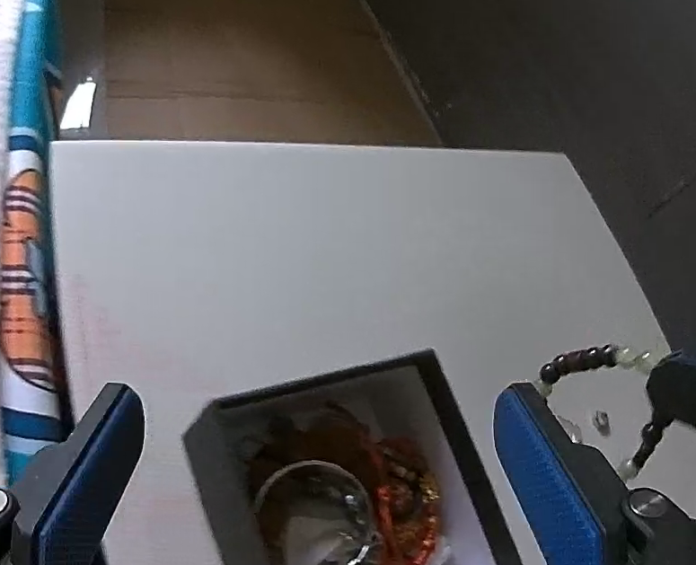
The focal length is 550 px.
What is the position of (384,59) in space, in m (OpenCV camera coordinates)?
(0.092, -0.527, 1.241)

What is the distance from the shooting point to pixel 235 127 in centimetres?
93.7

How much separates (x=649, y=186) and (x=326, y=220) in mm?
655

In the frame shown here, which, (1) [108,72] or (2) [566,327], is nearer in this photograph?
(2) [566,327]

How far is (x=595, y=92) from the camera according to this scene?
32.34 inches

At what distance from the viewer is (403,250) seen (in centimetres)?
34.2

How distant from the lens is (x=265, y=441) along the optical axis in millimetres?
220

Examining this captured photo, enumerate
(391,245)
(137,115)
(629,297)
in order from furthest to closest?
(137,115)
(629,297)
(391,245)

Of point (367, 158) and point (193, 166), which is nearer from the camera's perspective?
point (193, 166)

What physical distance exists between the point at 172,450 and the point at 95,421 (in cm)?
14.0

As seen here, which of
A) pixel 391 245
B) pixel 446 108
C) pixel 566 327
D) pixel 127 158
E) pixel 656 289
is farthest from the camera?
pixel 446 108

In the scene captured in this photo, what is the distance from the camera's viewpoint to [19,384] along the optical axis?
0.209m

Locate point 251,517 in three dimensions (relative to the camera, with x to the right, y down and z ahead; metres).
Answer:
(-0.030, 0.078, 0.168)

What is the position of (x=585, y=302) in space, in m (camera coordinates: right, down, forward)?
(0.181, 0.017, 0.395)

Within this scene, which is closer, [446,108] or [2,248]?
[2,248]

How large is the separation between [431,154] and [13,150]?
0.286 m

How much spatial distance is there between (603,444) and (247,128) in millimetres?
802

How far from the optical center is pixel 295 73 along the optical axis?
3.545 ft

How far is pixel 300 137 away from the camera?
38.95 inches

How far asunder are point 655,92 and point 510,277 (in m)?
0.581

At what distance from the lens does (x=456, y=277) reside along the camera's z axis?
1.149ft

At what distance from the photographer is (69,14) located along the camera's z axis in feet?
2.952

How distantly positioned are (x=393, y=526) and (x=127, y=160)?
0.231m
